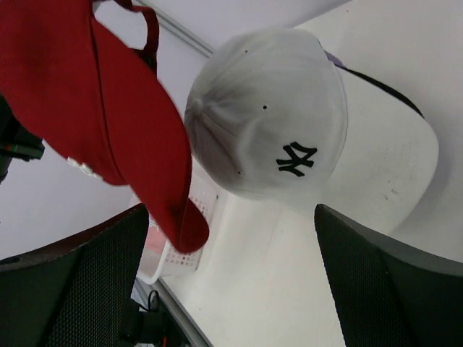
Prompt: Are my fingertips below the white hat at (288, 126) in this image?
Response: Yes

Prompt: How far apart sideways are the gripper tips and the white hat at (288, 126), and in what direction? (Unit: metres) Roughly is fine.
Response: Right: 0.05 m

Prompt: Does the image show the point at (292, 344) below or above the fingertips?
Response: Below

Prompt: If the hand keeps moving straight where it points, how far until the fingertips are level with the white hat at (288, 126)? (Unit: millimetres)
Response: 107 mm

